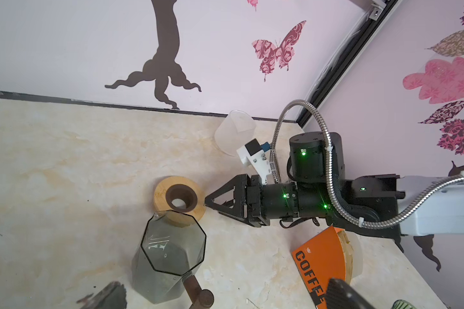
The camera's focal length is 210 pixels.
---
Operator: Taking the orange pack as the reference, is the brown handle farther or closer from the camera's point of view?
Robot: closer
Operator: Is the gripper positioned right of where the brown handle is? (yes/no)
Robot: yes
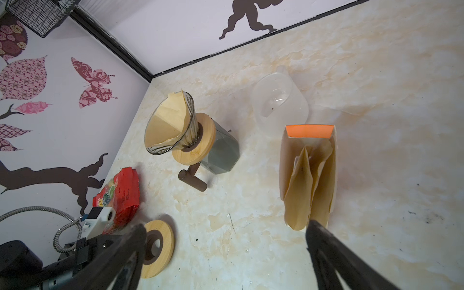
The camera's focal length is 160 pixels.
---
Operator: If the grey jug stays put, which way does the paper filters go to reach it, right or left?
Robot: left
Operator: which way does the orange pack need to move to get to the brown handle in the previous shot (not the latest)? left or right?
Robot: left
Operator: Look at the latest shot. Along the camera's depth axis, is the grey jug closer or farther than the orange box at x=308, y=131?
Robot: farther
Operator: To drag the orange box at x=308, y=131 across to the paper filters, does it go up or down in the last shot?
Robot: down
